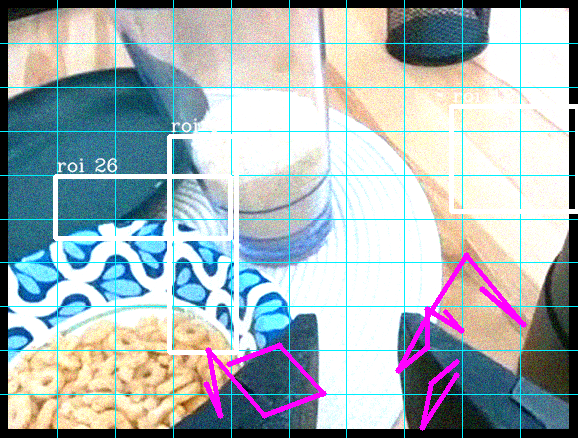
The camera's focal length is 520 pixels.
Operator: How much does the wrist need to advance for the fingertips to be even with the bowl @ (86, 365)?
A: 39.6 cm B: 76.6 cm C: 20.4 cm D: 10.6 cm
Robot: D
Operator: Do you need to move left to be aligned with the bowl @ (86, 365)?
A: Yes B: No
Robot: A
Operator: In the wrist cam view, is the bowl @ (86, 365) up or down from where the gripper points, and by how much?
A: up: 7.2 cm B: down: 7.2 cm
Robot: B
